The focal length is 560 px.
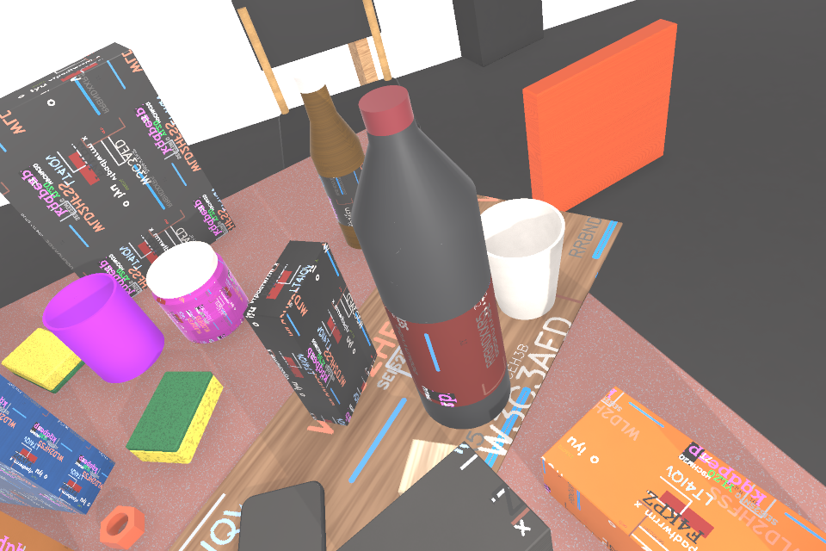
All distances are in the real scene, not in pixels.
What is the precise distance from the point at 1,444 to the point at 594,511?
0.477 meters

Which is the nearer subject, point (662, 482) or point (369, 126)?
point (369, 126)

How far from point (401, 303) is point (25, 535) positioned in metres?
0.371

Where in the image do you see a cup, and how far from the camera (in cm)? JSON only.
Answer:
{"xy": [521, 238], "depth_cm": 58.9}

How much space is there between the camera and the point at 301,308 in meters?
0.451

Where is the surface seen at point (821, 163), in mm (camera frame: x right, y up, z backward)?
(1358, 373, -1855)

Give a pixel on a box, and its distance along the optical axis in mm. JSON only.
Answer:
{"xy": [104, 169], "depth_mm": 670}

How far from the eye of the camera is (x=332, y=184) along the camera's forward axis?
655 mm

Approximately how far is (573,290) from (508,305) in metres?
0.079

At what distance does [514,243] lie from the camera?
594mm

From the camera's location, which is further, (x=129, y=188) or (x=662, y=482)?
(x=129, y=188)

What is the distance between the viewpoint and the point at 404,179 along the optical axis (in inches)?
13.33

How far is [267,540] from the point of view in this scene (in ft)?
1.551

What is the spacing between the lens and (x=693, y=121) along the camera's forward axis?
2.161 metres

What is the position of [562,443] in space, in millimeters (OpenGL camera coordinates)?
(113, -128, -424)

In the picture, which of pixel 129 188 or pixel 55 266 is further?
pixel 55 266

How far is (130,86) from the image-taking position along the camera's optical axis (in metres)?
0.652

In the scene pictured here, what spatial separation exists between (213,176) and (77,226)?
2130mm

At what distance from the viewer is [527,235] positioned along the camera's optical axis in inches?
23.04
